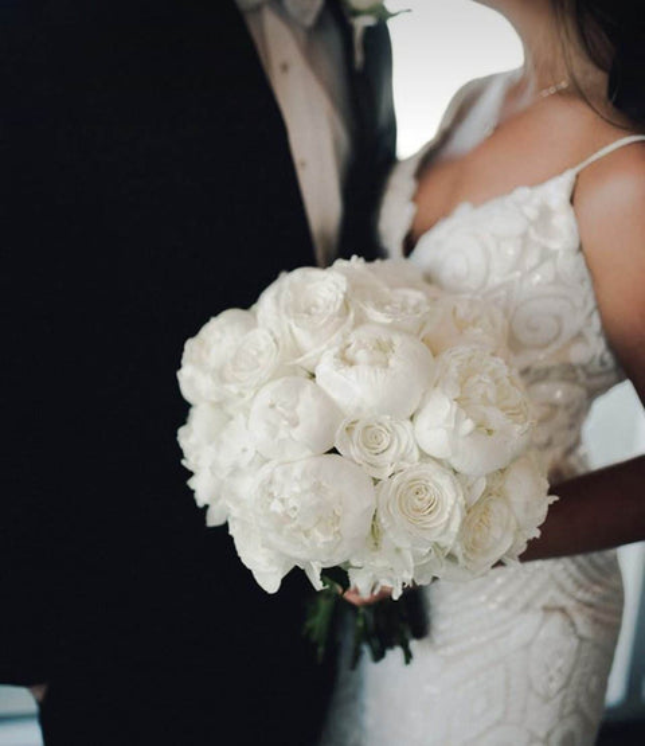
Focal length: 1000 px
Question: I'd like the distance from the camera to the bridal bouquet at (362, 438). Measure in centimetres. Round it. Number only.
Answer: 65

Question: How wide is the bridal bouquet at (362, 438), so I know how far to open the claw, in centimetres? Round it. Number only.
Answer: 25

